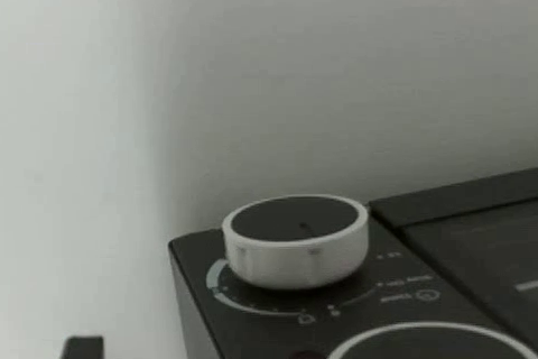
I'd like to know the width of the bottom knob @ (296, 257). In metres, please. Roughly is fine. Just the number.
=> 0.04
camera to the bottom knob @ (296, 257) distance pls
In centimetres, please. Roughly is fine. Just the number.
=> 22
